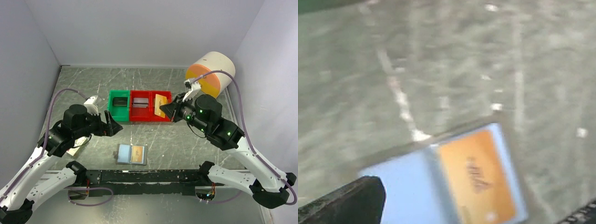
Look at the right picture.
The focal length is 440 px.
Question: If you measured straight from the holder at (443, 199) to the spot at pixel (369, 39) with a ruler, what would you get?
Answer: 14.6 cm

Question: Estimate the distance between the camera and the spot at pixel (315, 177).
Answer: 34.5 cm

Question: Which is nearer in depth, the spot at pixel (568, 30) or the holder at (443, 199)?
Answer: the holder at (443, 199)

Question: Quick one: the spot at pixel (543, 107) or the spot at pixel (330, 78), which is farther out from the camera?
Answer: the spot at pixel (543, 107)

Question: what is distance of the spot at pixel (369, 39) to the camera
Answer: 37.2 cm

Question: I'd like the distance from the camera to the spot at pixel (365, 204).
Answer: 14.0 cm

